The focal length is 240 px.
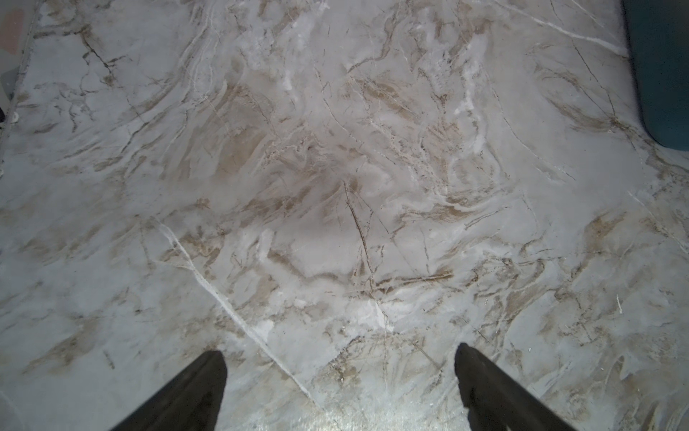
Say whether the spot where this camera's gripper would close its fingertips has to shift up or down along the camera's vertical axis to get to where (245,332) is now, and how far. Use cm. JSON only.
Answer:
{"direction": "down", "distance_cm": 4.1}

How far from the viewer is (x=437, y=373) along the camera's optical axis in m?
0.226

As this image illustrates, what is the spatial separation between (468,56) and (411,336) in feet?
0.983

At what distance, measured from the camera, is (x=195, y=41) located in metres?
0.261

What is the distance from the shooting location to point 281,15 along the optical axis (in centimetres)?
27.3

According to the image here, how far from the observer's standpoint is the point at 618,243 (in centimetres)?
26.0

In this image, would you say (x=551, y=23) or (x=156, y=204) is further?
(x=551, y=23)

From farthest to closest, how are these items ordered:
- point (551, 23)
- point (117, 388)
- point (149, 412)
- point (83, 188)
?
point (551, 23), point (83, 188), point (117, 388), point (149, 412)

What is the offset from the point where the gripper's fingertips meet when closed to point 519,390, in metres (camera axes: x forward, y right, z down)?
(-0.026, 0.051, -0.006)

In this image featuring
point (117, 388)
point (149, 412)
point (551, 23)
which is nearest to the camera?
point (149, 412)

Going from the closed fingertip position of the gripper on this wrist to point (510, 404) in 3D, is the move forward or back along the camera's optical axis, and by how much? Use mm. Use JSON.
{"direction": "back", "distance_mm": 31}

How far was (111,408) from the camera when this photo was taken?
203mm

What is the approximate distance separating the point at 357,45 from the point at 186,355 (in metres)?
0.342

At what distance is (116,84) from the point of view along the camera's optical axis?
0.809ft

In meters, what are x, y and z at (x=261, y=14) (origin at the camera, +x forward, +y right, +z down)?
(0.272, -0.090, -0.220)

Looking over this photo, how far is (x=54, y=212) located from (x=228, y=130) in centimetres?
17.1

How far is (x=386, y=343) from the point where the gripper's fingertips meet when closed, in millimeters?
148

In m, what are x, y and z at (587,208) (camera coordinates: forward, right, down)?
(0.264, 0.269, -0.017)

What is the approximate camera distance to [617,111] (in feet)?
0.938

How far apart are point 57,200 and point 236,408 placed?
243mm

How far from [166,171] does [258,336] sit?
0.568 ft

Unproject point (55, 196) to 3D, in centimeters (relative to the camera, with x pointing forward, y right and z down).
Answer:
(22.6, -26.6, -2.5)

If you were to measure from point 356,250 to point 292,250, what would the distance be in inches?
2.46

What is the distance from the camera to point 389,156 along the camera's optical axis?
257 mm

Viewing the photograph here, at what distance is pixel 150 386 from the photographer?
8.18 inches

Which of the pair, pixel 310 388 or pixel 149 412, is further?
pixel 310 388

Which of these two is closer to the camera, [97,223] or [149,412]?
[149,412]
